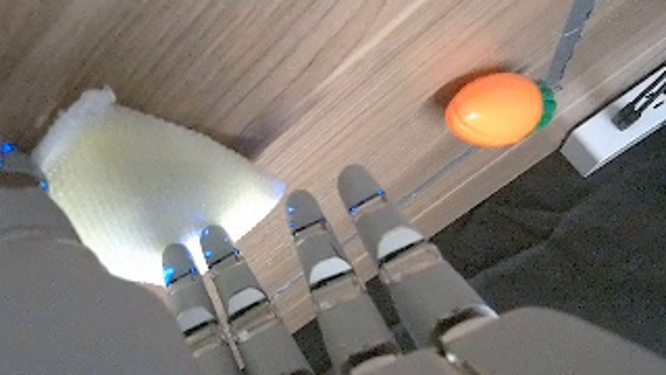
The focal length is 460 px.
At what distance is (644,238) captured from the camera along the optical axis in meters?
0.607

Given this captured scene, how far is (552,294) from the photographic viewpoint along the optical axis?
0.626m

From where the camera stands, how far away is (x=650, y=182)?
24.40 inches

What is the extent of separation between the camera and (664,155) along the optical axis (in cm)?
62.1

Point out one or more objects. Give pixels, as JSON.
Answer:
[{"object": "sponge", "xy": [140, 192]}, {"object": "carrot", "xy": [496, 105]}]

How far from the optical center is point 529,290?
63.7cm
